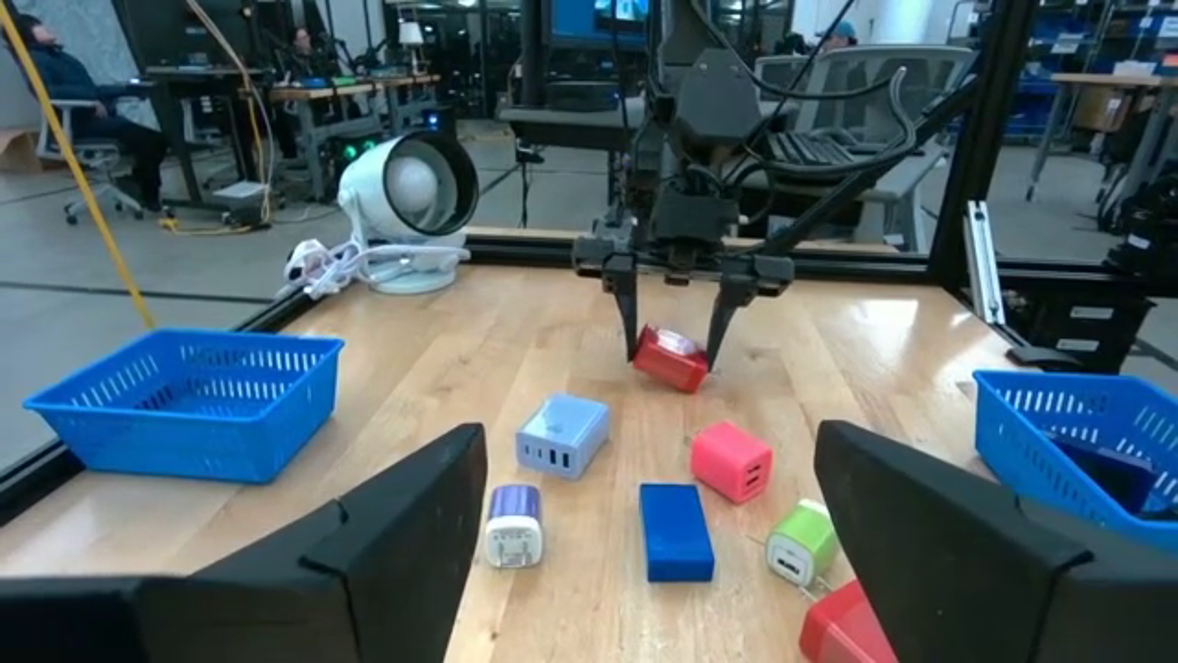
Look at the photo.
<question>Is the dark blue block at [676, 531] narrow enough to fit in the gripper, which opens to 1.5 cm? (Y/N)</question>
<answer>N.</answer>
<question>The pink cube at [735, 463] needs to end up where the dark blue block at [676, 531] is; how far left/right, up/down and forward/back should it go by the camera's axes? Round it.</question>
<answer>4 cm to the left, 3 cm down and 3 cm back.</answer>
